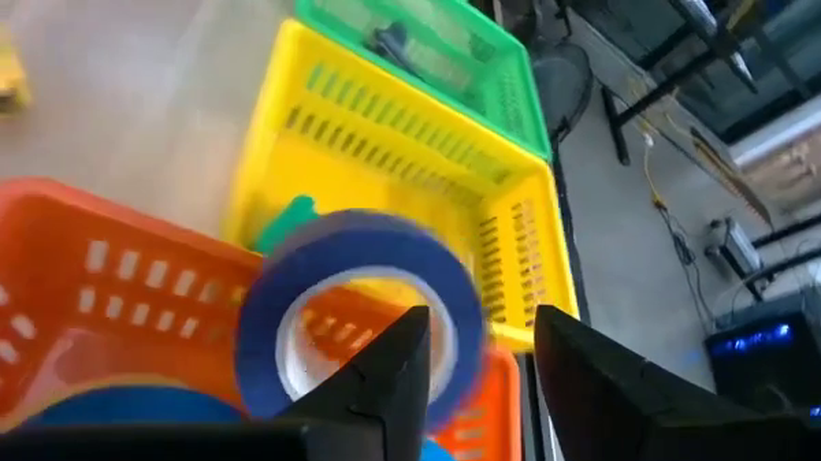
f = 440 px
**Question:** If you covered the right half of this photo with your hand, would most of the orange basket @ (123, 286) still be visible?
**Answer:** yes

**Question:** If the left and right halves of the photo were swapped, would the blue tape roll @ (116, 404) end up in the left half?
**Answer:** no

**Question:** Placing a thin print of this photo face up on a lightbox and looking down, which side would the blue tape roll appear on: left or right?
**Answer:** left

